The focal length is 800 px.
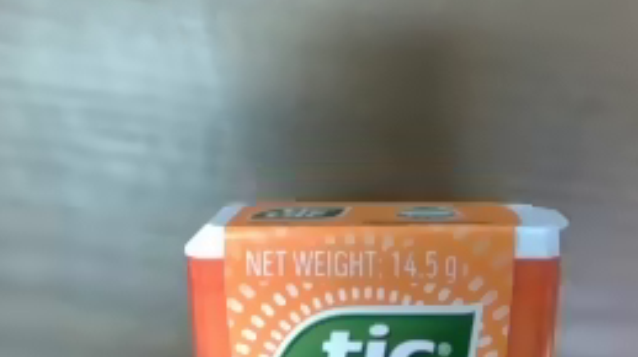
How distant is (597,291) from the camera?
139 mm

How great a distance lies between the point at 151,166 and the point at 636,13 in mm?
87

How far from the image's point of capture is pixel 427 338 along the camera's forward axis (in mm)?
74

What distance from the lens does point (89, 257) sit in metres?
0.136

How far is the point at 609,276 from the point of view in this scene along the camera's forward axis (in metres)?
0.139

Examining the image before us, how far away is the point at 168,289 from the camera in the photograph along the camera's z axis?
0.137 m

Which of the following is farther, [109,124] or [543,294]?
[109,124]

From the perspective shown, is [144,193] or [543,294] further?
[144,193]

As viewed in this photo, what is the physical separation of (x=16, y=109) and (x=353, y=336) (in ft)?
0.274

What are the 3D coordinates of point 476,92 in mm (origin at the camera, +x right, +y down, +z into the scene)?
(27, -15, 136)

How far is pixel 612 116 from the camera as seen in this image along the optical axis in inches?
5.38

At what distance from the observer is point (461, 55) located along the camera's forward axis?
0.445 feet

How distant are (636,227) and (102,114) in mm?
94

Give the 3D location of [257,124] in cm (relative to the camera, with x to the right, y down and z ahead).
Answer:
(-1.0, -0.9, 13.5)

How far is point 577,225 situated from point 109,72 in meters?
0.084

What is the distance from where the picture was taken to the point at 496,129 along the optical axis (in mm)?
137

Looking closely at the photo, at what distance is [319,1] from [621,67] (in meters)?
0.054

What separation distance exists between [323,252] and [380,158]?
64 millimetres

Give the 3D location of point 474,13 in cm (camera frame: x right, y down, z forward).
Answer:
(2.7, -2.8, 13.5)

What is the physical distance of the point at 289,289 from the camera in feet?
0.244
